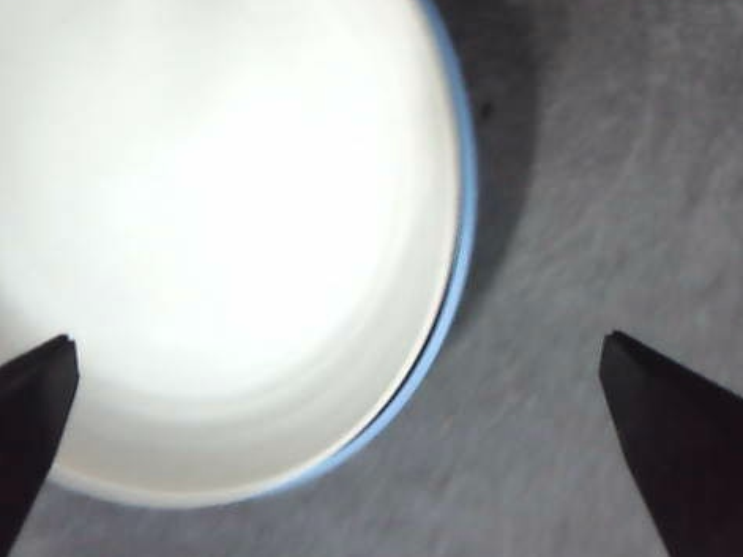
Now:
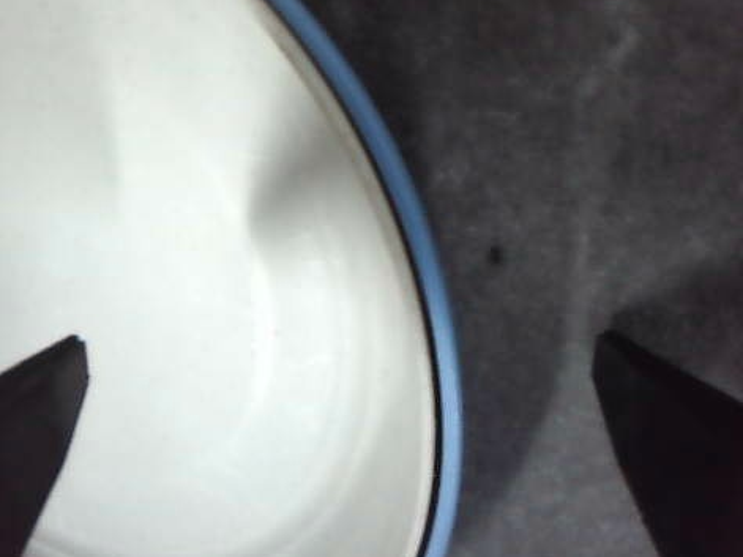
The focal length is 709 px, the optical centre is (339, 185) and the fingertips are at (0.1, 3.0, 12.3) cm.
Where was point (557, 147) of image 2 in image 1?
[526, 30]
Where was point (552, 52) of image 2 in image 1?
out of view
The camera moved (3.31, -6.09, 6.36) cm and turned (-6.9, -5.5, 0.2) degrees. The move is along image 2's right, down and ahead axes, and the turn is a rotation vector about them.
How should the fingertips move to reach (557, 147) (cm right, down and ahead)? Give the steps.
Same point in image 1: (526, 30)
Lens distortion: small
With the camera's turn undone = (526, 30) rotated by (6.9, 5.5, -0.2) degrees = (608, -70)
Parallax in y = -70 - 147 = -217 px
Pixels from centre = -70 - 185 = -255 px
Depth = (focal length * move down - pixels from centre * move ahead) / parallax = (709 * (-6.09) - (-255) * 6.36) / (-217) = (-4317.81 - (-1621.8)) / (-217) = -2696.01 / (-217) = 12.4 cm
Right of the camera = (x - centre x) * depth / focal length = (557 - 339) * 12.4 / 709 = 3.8 cm
Down from the camera = (y - centre y) * depth / focal length = (147 - 185) * 12.4 / 709 = -0.7 cm
From the fingertips = (right, down, depth) - fingertips = (3.8, -0.7, 12.4) - (0.1, 3.0, 12.3) = (3.7, -3.7, 0.1) cm
Would closing now pinch that exact spot? no
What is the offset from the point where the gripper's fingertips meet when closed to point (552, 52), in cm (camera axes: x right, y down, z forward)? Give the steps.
Same point in image 1: out of view, so can't triangulate
Estimated depth ≈ 12.2 cm
Right of the camera = (x - centre x) * depth / focal length = (552 - 339) * 12.2 / 709 = 3.7 cm
Down from the camera = (y - centre y) * depth / focal length = (52 - 185) * 12.2 / 709 = -2.3 cm
From the fingertips = (right, down, depth) - fingertips = (3.7, -2.3, 12.2) - (0.1, 3.0, 12.3) = (3.6, -5.3, -0.1) cm
Would closing now pinch that exact spot? no
